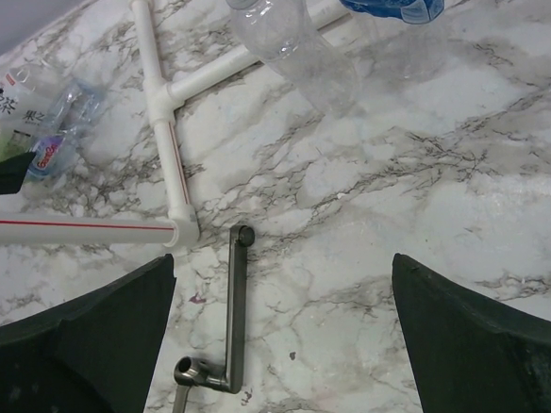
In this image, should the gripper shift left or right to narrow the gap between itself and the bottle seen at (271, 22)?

left

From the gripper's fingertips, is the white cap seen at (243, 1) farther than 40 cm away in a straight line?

No

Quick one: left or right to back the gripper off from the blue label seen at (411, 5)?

left

